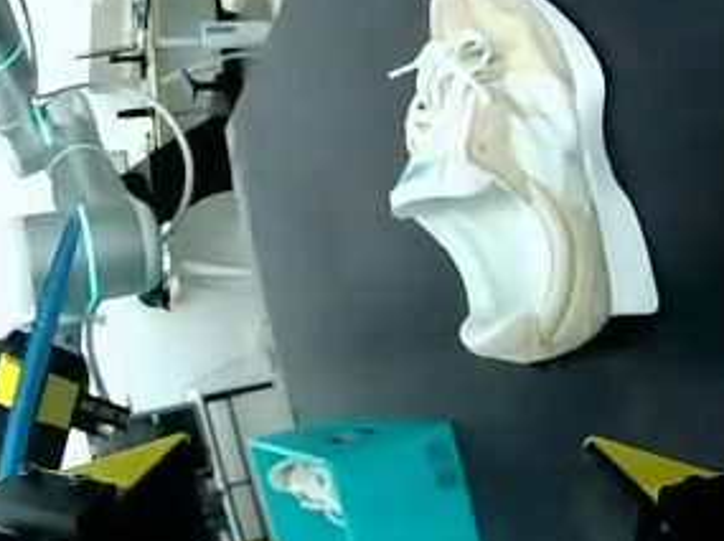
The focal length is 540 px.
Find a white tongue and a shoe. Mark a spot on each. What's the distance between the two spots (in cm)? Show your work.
White tongue: at (435, 179), depth ≈ 28.8 cm
Shoe: at (509, 181), depth ≈ 28.2 cm
Difference in the image plane ≈ 3.9 cm
Depth difference = 28.8 − 28.2 = 0.6 cm
Total distance = √(difference in the image plane² + depth difference²) = √(3.9² + 0.6²) = 3.9 cm
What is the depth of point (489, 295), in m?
0.333
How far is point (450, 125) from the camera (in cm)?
30.6
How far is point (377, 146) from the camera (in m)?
0.596
